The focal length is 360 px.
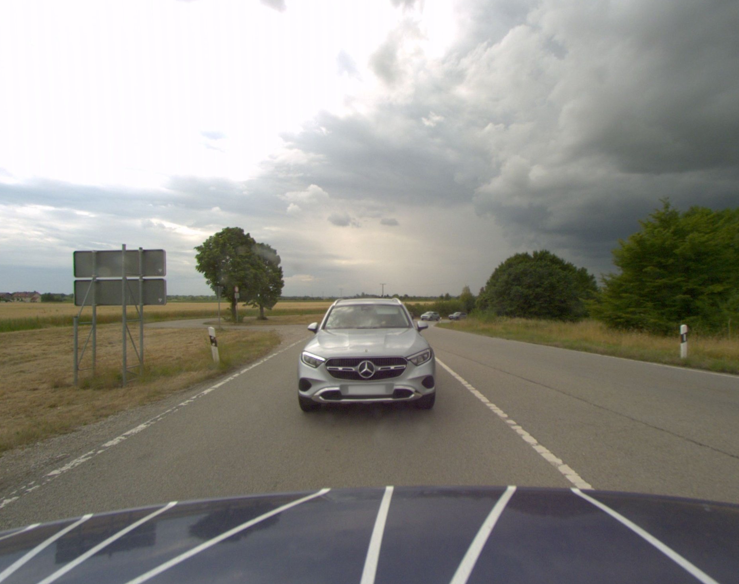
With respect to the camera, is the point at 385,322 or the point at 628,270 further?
the point at 628,270

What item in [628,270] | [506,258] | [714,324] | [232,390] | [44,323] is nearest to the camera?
[232,390]

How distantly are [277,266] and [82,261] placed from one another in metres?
30.8

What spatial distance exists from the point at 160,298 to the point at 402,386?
6.25 m

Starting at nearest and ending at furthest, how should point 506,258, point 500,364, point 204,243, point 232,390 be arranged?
point 232,390
point 500,364
point 204,243
point 506,258

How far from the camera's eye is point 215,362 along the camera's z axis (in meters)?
8.72

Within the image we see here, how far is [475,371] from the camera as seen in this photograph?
854 cm

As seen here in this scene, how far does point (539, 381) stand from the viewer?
747 cm

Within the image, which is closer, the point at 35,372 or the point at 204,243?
the point at 35,372

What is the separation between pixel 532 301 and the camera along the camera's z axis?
1279 inches

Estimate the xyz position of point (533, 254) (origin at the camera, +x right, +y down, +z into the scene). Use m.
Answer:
(20.40, -4.52, 43.61)

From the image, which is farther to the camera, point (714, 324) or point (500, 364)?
point (714, 324)

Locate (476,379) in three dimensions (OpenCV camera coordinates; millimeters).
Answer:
(2348, 1910, 7646)

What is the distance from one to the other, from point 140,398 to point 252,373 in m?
2.31

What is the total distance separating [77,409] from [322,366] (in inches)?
200

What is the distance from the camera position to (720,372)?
26.0 ft

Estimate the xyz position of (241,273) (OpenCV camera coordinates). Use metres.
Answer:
(-10.61, -1.49, 31.21)

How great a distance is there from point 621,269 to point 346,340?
18.9 m

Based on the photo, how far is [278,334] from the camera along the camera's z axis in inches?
835

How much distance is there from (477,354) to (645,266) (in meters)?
11.3

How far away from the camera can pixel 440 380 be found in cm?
758

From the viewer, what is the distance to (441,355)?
11.5 metres

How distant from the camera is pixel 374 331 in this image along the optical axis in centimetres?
693
